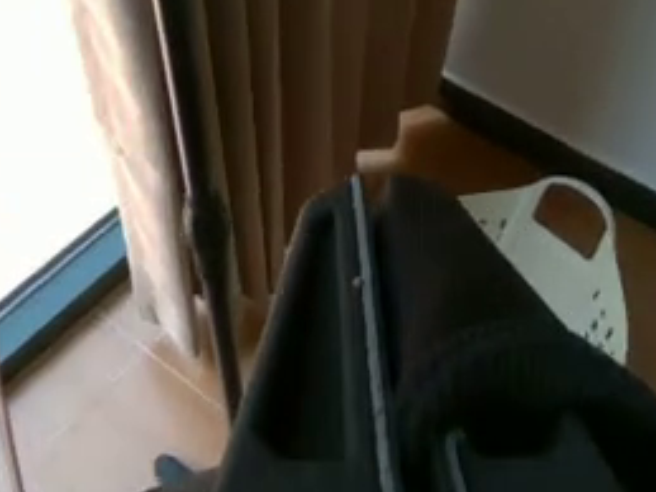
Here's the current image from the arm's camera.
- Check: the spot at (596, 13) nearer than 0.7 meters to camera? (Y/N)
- N
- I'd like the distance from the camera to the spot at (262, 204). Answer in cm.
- I'd say 131.8 centimeters.
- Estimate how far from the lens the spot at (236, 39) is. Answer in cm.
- Approximately 104.4 centimeters.
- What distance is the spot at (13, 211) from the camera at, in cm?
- The spot at (13, 211) sits about 134.6 centimeters away.
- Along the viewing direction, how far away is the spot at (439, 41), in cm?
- It's about 163.4 centimeters away.
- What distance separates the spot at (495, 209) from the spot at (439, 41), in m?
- Somewhere around 0.485 meters.
